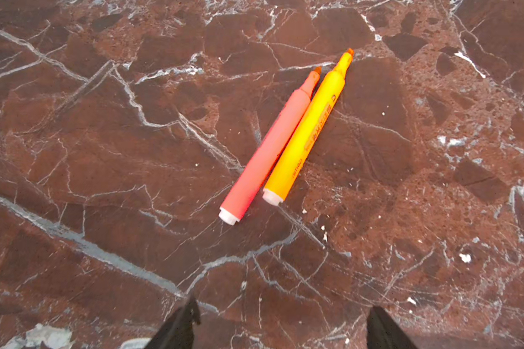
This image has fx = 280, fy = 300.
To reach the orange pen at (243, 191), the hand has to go left.
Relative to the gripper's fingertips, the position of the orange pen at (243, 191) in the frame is higher.
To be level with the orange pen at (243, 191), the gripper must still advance 9.4 cm.
